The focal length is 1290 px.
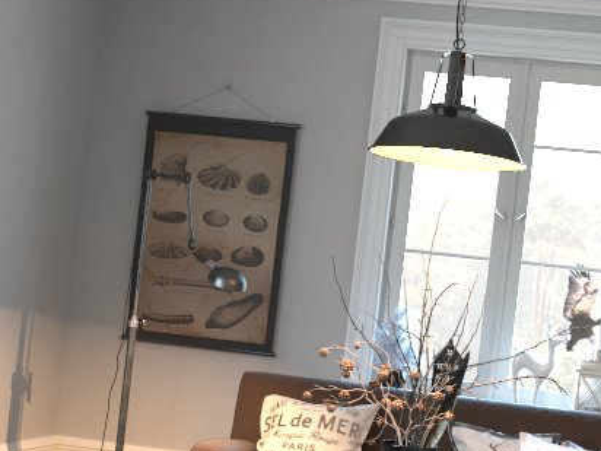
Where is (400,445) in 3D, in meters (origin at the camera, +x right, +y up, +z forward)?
(0.31, -0.68, 3.97)

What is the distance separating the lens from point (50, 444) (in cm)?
650

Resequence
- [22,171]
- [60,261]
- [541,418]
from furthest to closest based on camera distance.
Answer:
[60,261]
[22,171]
[541,418]

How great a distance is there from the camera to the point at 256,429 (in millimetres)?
5669

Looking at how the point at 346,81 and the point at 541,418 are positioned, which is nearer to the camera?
the point at 541,418

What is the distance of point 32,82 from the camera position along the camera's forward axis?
6.08 meters

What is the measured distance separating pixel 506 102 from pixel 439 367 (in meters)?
1.31

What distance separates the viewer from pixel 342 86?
20.9 ft

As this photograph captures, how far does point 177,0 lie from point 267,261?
1392 millimetres

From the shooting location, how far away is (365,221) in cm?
624

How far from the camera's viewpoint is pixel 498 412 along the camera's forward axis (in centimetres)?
544

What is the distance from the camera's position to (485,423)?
17.8 feet

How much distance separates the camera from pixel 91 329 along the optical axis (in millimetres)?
6602

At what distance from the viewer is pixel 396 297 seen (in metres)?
6.25

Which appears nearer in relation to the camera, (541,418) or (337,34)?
(541,418)

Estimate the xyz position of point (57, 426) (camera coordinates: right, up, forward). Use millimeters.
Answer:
(-1210, -1013, 6607)

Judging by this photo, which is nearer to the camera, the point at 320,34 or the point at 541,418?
the point at 541,418

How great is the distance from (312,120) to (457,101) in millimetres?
2285

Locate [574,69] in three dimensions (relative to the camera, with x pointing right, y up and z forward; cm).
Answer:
(130, 74, 611)

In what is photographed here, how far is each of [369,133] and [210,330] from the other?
48.7 inches

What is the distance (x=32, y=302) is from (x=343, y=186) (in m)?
1.57

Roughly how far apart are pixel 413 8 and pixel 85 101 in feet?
5.55

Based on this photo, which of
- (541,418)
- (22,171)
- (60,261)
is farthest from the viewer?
(60,261)
